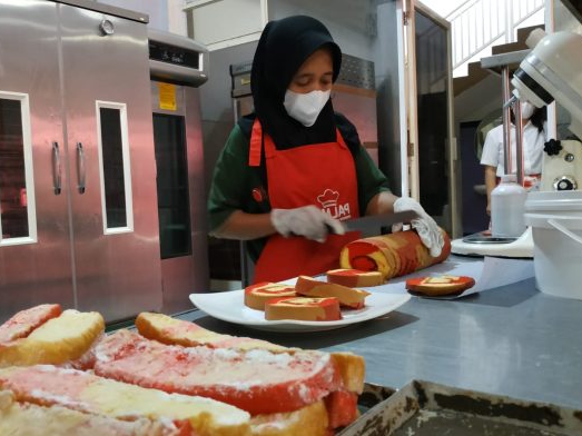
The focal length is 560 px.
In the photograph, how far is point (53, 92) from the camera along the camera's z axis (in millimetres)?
2892

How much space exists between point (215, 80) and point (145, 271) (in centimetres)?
178

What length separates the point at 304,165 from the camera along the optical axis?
2.23 metres

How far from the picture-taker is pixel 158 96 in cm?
362

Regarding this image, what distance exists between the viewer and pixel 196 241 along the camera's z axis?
391 cm

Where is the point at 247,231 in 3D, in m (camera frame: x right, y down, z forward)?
(-0.16, 0.05, 2.09)

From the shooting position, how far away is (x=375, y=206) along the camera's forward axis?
7.75 ft

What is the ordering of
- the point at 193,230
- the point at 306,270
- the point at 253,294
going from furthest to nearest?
the point at 193,230 → the point at 306,270 → the point at 253,294

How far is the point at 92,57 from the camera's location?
3.08 meters

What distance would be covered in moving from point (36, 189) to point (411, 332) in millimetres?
2343

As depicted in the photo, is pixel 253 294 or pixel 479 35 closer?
pixel 253 294

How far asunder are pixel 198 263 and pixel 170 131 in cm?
94

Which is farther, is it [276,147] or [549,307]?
[276,147]

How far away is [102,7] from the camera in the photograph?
3.10 m

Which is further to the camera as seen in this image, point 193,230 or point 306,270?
point 193,230

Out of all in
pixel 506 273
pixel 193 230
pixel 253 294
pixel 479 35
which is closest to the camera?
pixel 253 294

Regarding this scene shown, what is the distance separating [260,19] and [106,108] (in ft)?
5.57

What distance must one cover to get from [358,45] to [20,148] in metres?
3.23

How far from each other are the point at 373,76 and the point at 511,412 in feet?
14.0

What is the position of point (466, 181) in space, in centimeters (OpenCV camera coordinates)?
(244, -50, 782)

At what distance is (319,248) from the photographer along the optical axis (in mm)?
2089

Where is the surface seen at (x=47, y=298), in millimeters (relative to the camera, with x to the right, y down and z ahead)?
(-1267, 419, 2858)

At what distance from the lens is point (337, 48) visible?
2.13 meters
